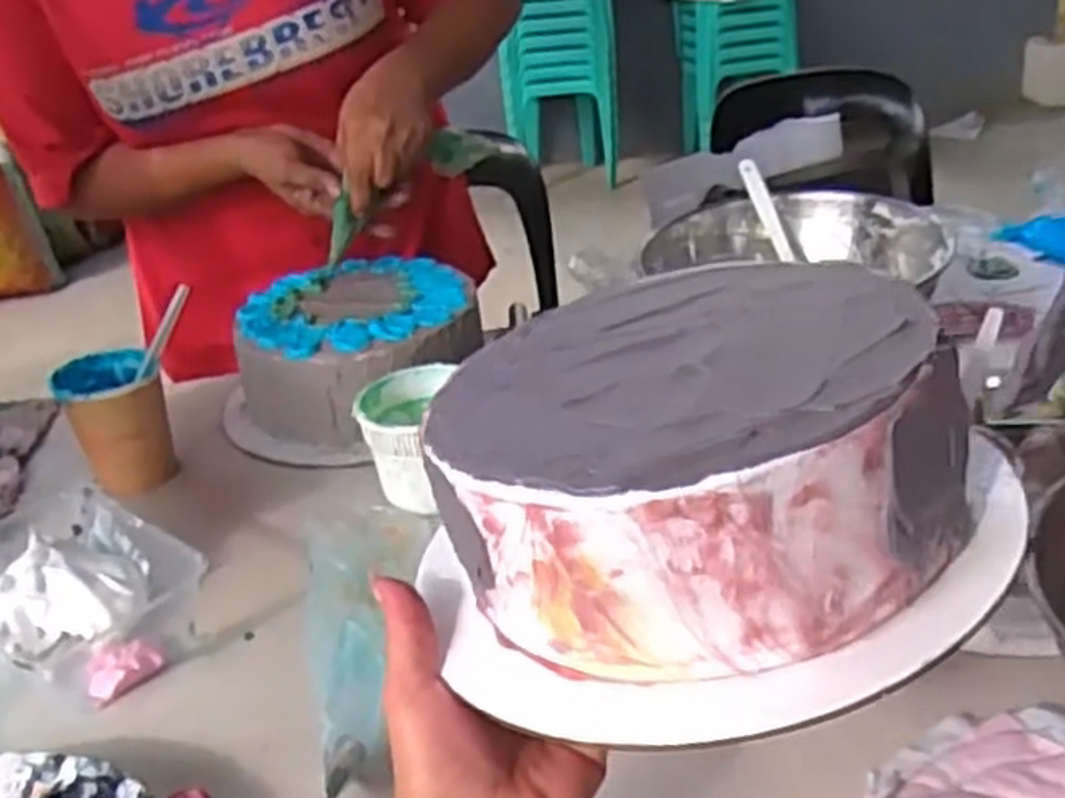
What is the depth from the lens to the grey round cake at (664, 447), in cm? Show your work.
Edges: (425, 470), (966, 470)
True size parallel to the image plane ≈ 21.5 cm
Apparent size = 966 - 425 = 541 px
Focal length ≈ 1030 px
Depth = focal length × true size / apparent size = 1030 × 21.5 / 541 = 40.9 cm
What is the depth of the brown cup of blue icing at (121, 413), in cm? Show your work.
Edges: (89, 352), (160, 485)
True size parallel to the image plane ≈ 11.6 cm
Apparent size = √((160 - 89)² + (485 - 352)²) = 151 px
Depth = focal length × true size / apparent size = 1030 × 11.6 / 151 = 79.1 cm
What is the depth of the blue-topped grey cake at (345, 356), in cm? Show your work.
Edges: (233, 341), (483, 341)
True size parallel to the image plane ≈ 21.0 cm
Apparent size = 483 - 233 = 250 px
Depth = focal length × true size / apparent size = 1030 × 21.0 / 250 = 86.5 cm
